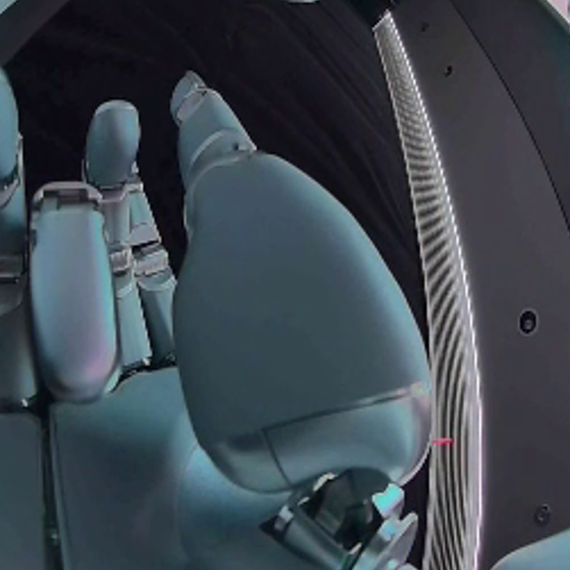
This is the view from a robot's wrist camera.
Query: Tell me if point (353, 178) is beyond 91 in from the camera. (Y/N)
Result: N
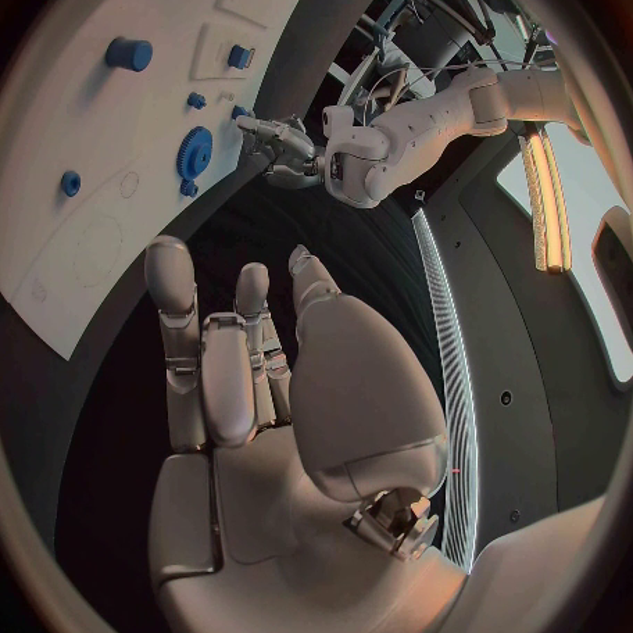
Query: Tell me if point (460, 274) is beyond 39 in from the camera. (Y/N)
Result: Y
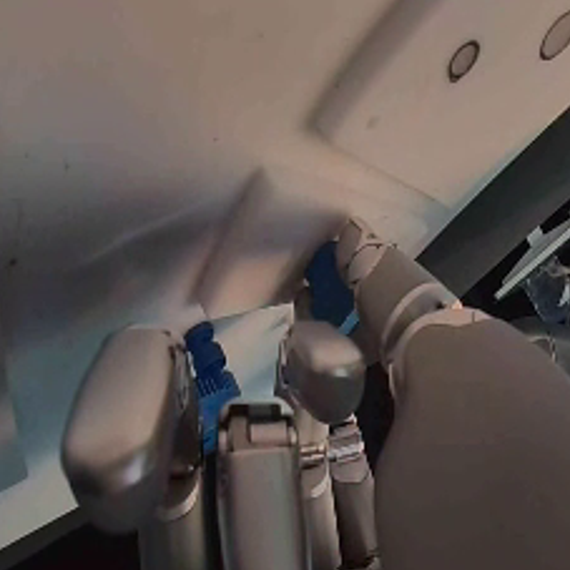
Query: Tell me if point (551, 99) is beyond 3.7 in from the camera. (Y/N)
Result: Y
